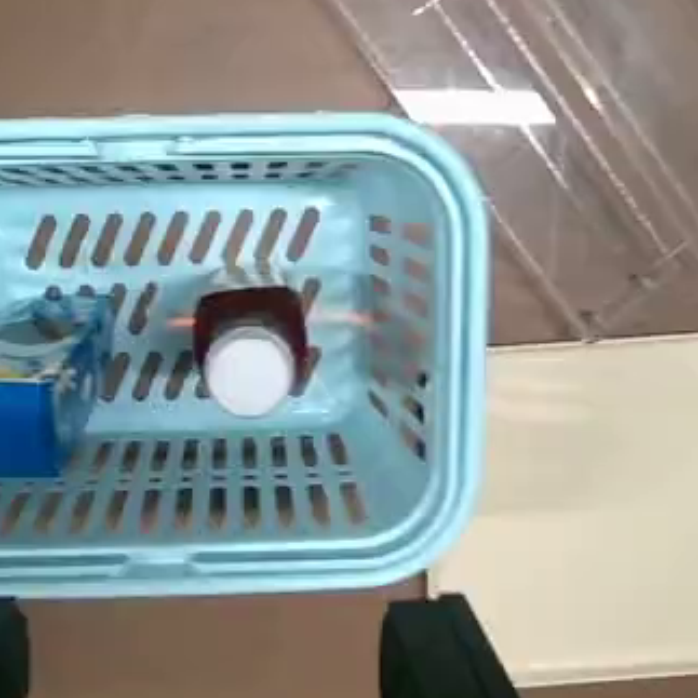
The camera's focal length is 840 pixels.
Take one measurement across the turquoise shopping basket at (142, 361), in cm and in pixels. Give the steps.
Physical span ≈ 23.1 cm
Endpoints: (137, 117), (147, 592)
Span in the image = sqrt((147 - 137)^2 + (592 - 117)^2) = 475 px
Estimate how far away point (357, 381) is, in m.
0.572
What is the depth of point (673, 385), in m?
0.587
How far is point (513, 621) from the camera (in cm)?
62.4
